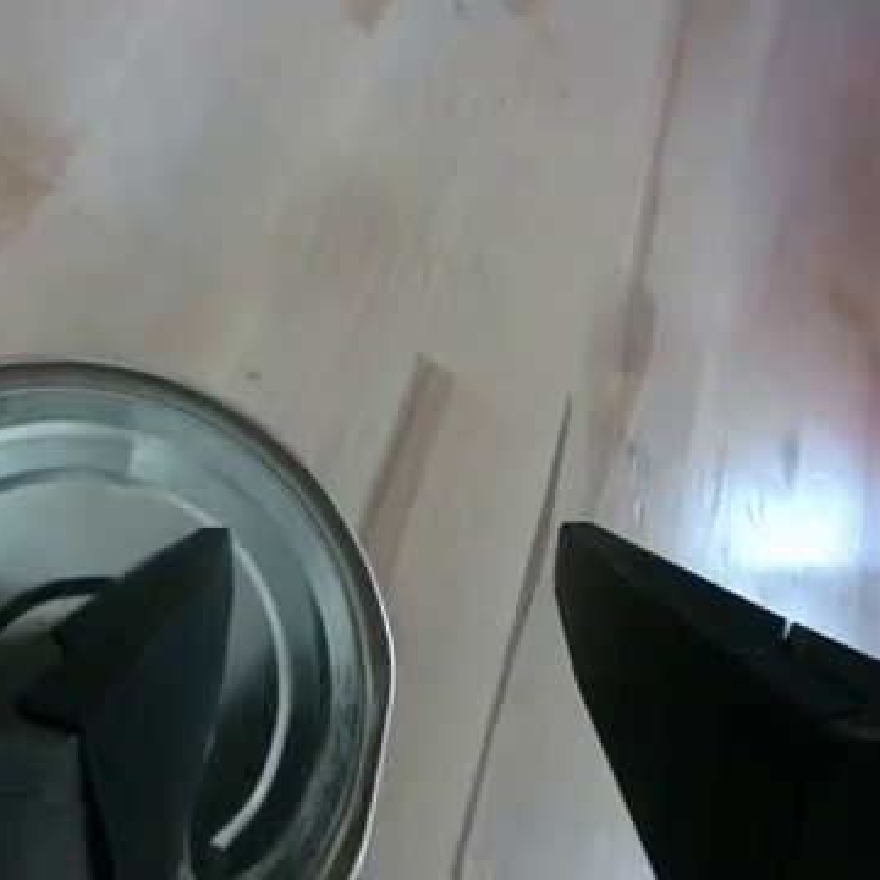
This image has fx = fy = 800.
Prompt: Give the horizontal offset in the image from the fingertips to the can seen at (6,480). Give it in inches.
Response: Left by 2.6 in

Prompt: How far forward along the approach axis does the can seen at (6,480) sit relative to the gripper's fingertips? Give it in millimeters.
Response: 28 mm

